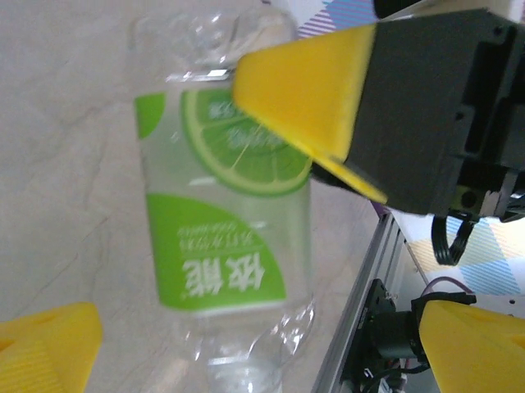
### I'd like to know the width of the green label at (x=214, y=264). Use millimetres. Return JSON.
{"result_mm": 37}

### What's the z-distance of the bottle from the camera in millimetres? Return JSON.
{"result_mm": 101}

